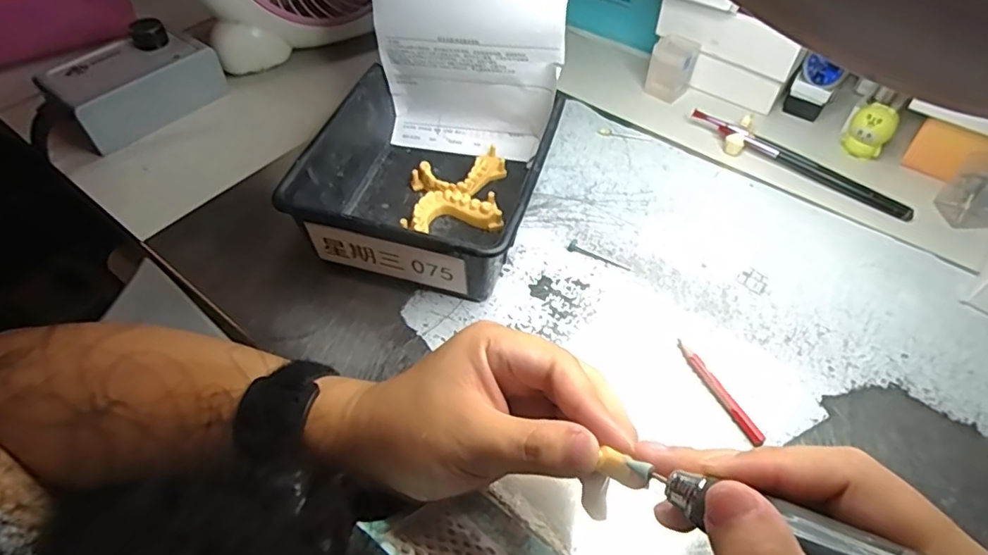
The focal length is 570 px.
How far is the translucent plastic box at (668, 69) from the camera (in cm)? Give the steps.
Edge pixels: (681, 37), (660, 100)
True span across the line of sight ≈ 6.5 cm
Span in the image = √((681 - 660)² + (100 - 37)²) = 66 px
Distance = focal length × true span / span in the image = 570 × 6.5 / 66 = 56.1 cm
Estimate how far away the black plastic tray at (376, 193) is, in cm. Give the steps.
Edge pixels: (282, 178), (514, 242)
True span across the line of sight ≈ 18.2 cm
Span in the image = √((514 - 282)² + (242 - 178)²) = 241 px
Distance = focal length × true span / span in the image = 570 × 18.2 / 241 = 43.0 cm
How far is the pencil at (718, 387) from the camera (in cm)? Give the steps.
Edge pixels: (677, 341), (763, 445)
True span across the line of sight ≈ 8.3 cm
Span in the image = √((763 - 677)² + (445 - 341)²) = 135 px
Distance = focal length × true span / span in the image = 570 × 8.3 / 135 = 35.0 cm
